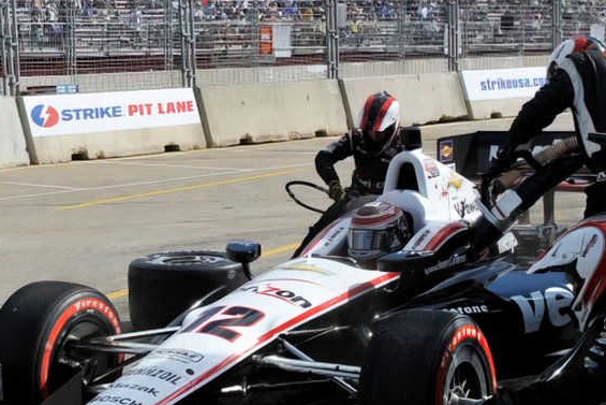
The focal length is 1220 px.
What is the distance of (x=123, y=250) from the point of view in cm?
1021

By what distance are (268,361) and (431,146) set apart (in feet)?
44.7

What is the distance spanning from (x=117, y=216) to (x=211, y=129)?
7.19m

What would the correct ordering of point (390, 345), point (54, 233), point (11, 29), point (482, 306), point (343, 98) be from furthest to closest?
point (343, 98)
point (11, 29)
point (54, 233)
point (482, 306)
point (390, 345)

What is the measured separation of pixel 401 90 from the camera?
71.2 ft

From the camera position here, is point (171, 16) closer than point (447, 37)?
Yes

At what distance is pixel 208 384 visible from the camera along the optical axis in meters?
4.68

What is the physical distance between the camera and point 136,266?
7.23 m

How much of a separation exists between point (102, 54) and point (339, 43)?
177 inches

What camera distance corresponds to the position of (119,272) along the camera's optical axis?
9328 millimetres

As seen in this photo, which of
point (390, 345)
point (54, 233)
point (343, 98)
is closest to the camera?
point (390, 345)

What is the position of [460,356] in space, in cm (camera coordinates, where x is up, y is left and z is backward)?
(-61, -62, -484)

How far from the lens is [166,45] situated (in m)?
19.5

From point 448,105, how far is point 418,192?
650 inches

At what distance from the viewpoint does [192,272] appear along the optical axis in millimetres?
7053

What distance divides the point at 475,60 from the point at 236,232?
48.8 feet

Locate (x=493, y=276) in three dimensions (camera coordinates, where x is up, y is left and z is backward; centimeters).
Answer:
(-38, -99, -634)

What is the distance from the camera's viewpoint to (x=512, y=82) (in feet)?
79.3

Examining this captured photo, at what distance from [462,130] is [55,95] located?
23.9 ft

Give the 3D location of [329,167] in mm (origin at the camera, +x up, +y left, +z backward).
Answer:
(259, -196, -8972)

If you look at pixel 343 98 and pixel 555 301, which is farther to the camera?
pixel 343 98

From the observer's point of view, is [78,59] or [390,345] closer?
[390,345]

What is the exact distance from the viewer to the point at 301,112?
20.5m
